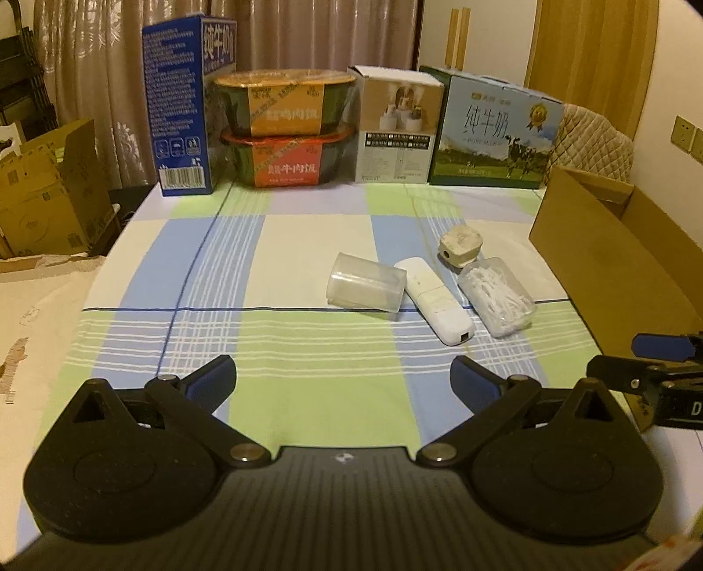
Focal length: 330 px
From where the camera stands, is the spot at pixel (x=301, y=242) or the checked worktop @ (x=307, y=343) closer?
the checked worktop @ (x=307, y=343)
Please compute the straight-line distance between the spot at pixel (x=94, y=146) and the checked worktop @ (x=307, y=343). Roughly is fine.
110 cm
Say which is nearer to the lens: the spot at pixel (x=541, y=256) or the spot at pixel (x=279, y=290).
the spot at pixel (x=279, y=290)
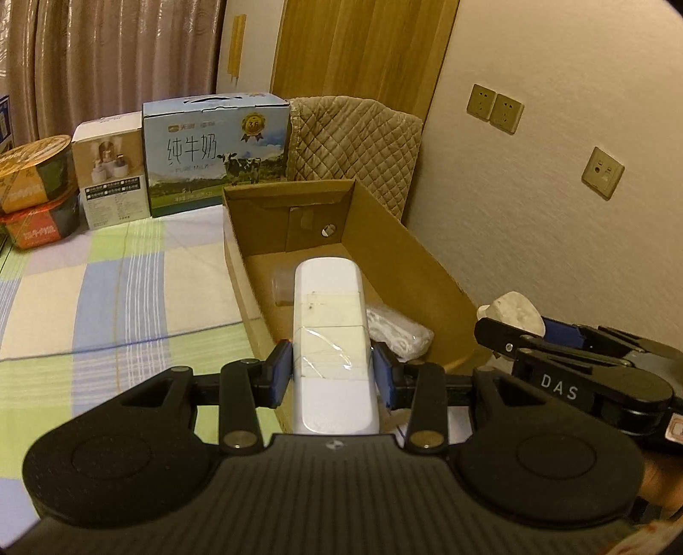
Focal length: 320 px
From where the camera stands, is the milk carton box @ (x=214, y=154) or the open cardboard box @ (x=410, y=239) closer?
the open cardboard box
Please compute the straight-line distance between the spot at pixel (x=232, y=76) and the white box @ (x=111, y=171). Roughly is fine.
63 cm
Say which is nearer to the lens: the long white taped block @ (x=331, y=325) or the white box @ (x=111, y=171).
the long white taped block
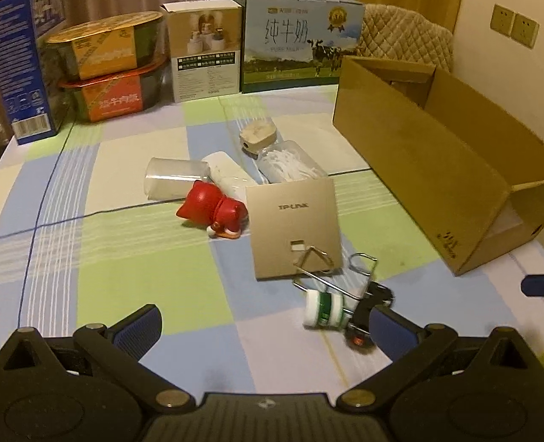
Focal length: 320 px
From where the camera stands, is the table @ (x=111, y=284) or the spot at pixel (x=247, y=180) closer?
the table @ (x=111, y=284)
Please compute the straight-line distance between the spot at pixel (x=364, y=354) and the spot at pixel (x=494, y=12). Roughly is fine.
105 cm
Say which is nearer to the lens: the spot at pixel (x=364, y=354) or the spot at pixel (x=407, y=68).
the spot at pixel (x=364, y=354)
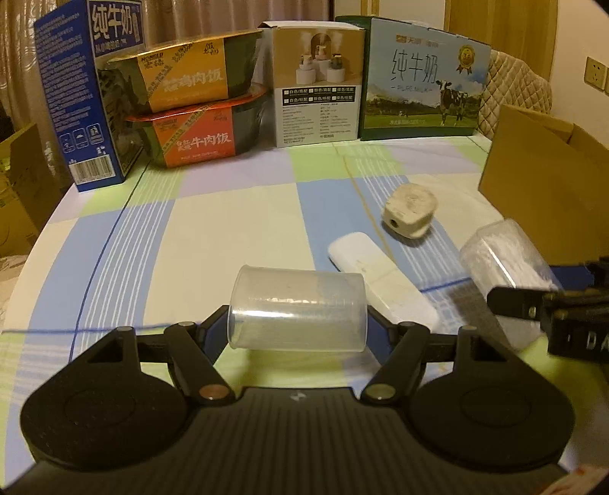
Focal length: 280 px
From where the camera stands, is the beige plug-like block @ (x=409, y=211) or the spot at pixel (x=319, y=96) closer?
the beige plug-like block @ (x=409, y=211)
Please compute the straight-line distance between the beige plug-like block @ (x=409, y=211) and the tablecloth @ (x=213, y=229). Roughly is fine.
19 cm
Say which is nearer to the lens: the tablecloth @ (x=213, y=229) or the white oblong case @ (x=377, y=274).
the white oblong case
